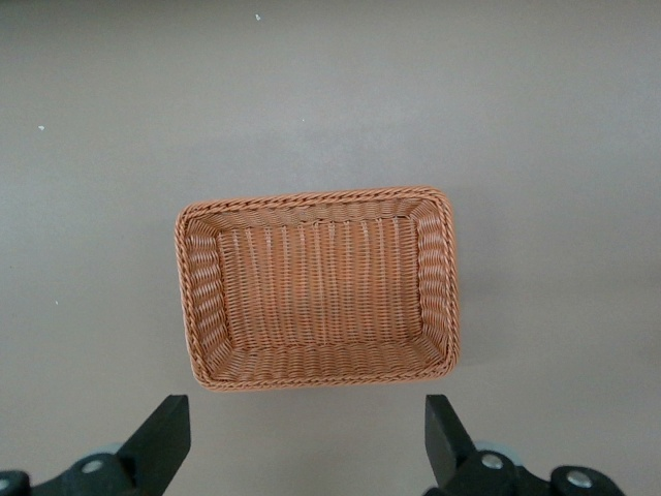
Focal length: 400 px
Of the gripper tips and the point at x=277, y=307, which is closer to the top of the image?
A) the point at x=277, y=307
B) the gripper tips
A) the point at x=277, y=307
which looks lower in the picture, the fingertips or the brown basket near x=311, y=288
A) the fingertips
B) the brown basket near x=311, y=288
A) the fingertips
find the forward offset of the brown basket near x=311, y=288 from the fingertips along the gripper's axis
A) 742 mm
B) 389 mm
B) 389 mm
